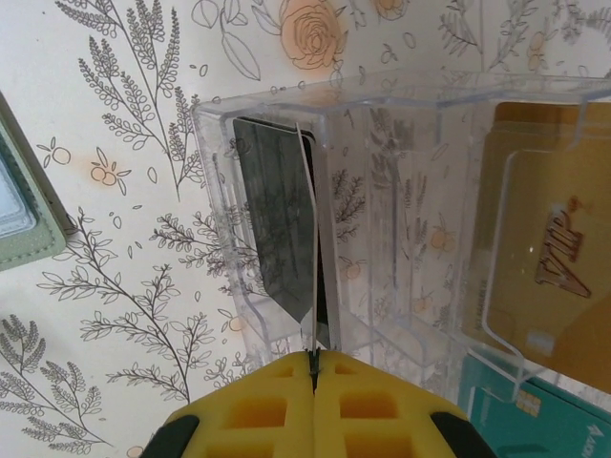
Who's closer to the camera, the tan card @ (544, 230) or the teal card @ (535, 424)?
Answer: the tan card
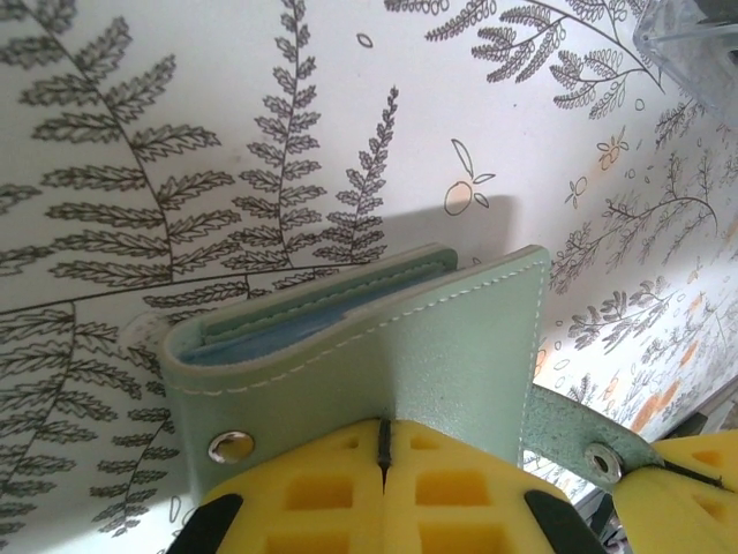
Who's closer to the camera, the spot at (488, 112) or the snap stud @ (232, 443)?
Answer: the snap stud @ (232, 443)
